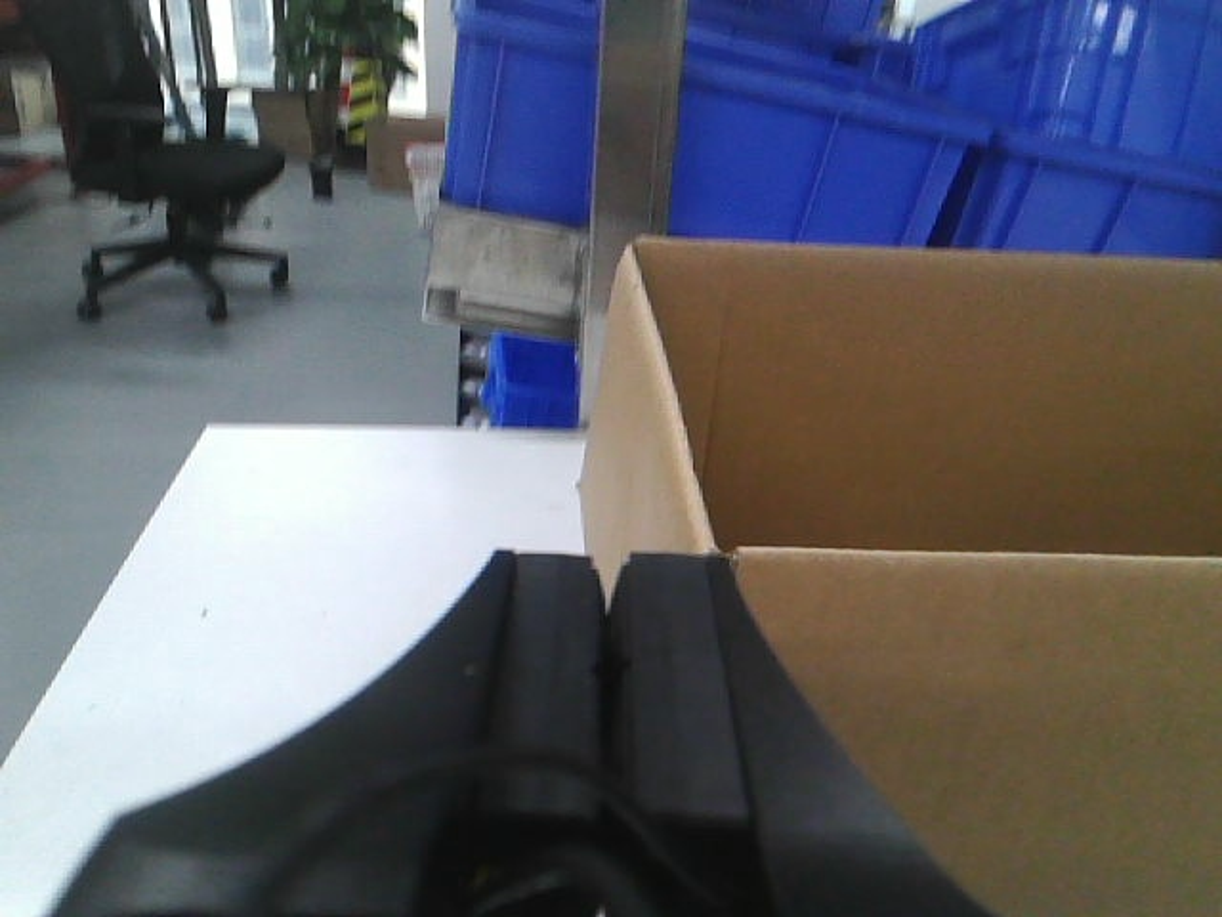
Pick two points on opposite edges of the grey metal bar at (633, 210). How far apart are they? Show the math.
Real span ≈ 6.2 cm
Endpoints: (593, 208), (667, 213)
Span in pixels = √((667 − 593)² + (213 − 208)²) = 74 px
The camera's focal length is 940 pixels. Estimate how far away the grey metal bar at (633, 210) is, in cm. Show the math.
Depth = focal length × real span / span in pixels = 940 × 6.2 / 74 = 78.8 cm
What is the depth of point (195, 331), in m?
2.837
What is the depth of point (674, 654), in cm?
9.0
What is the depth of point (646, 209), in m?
0.781
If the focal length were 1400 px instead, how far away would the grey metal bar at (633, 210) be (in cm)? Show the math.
Depth = focal length × real span / span in pixels = 1400 × 6.2 / 74 = 117.3 cm
